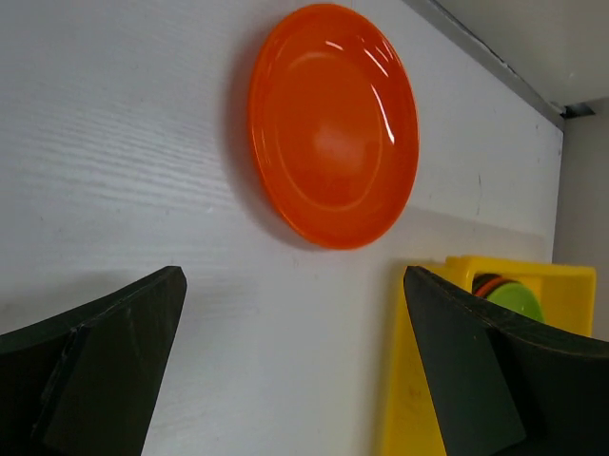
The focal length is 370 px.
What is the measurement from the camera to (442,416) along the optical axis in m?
0.111

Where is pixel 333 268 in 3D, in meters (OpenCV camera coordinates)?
(0.018, 0.024, 0.255)

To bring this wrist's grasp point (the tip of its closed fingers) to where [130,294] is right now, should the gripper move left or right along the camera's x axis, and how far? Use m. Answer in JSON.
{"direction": "left", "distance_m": 0.047}

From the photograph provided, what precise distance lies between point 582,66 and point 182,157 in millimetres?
481

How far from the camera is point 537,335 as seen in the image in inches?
3.05

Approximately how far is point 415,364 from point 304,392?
9.2 cm

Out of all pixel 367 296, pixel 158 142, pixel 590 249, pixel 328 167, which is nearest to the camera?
pixel 158 142

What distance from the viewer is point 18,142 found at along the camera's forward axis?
0.140 m

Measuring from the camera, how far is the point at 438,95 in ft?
1.066

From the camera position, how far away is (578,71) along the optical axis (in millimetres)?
443

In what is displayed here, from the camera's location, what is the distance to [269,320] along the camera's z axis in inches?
8.77

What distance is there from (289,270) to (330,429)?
0.411 ft

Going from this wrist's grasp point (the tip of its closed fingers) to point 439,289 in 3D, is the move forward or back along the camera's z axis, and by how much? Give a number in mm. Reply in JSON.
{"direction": "back", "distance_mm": 35}

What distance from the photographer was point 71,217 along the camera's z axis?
0.502 feet

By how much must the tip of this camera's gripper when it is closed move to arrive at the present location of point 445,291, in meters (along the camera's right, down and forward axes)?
(0.048, 0.001, -0.038)

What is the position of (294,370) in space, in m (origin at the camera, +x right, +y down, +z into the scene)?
(-0.008, 0.088, 0.238)

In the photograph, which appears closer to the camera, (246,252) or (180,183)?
(180,183)

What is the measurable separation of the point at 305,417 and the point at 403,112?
222 millimetres

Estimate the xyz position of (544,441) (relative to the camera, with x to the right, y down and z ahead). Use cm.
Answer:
(4.4, 3.8, 6.8)

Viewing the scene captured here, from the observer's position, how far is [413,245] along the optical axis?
12.39 inches

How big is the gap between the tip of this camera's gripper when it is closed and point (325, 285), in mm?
105

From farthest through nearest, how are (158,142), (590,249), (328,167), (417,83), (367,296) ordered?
(590,249) > (417,83) > (367,296) > (328,167) > (158,142)

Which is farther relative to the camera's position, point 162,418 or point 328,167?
point 328,167

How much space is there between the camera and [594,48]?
390 millimetres

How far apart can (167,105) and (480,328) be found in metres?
0.162

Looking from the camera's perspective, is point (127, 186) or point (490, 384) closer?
point (490, 384)
